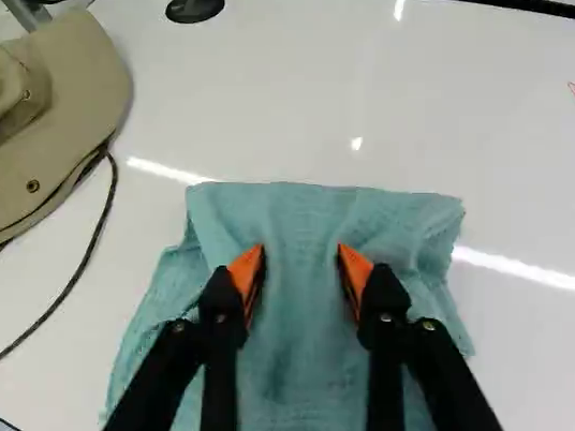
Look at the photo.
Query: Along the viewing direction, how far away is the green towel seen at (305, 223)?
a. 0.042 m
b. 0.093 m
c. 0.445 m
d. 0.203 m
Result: d. 0.203 m
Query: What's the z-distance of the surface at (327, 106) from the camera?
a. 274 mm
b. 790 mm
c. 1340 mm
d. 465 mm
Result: a. 274 mm
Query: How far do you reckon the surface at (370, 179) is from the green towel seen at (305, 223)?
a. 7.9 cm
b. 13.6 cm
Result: a. 7.9 cm
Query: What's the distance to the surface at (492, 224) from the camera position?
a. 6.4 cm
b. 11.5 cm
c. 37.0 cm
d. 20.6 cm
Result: d. 20.6 cm
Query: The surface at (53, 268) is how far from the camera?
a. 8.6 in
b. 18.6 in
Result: a. 8.6 in
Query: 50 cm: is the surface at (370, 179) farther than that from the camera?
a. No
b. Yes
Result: a. No
